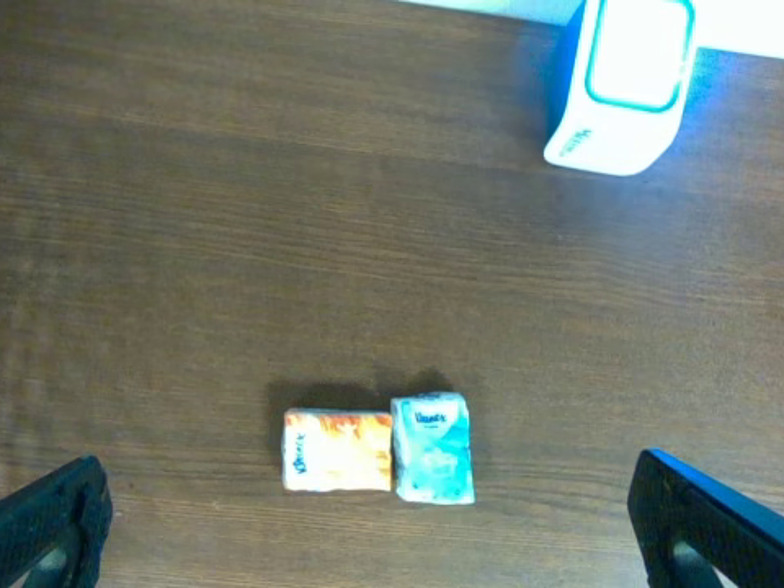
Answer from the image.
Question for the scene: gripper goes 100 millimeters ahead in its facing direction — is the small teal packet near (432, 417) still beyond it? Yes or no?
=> Yes.
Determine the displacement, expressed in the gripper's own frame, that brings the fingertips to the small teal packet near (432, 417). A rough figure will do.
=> 4 centimeters right / 17 centimeters down / 22 centimeters forward.
